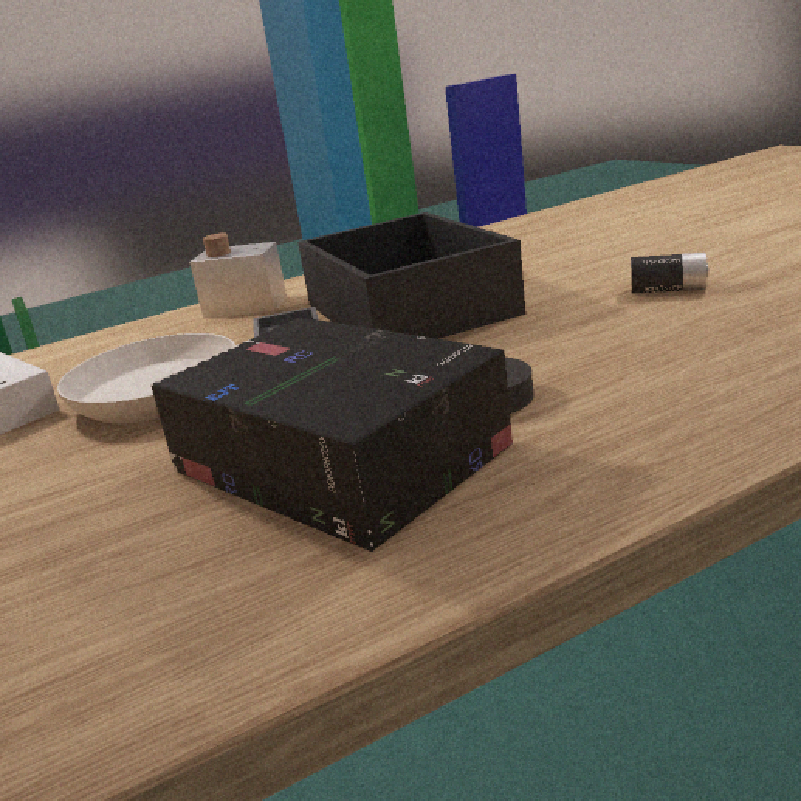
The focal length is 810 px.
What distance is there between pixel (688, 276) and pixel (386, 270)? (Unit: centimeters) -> roughly 25 centimetres
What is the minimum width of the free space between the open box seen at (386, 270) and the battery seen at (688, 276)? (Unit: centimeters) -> roughly 8 centimetres
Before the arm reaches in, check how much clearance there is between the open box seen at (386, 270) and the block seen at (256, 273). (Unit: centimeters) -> roughly 3 centimetres
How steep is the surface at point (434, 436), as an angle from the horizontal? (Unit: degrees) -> roughly 90°
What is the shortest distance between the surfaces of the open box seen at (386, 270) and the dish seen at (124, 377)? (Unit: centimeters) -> roughly 9 centimetres
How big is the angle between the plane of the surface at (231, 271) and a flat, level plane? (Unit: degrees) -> roughly 90°
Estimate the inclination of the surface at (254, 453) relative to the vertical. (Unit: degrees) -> roughly 0°
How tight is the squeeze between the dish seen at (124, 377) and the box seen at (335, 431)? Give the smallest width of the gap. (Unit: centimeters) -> roughly 5 centimetres
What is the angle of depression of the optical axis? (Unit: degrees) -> roughly 24°
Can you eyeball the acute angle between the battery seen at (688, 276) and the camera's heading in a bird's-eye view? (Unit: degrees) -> roughly 73°
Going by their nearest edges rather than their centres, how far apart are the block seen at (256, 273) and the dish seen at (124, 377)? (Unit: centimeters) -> roughly 10 centimetres
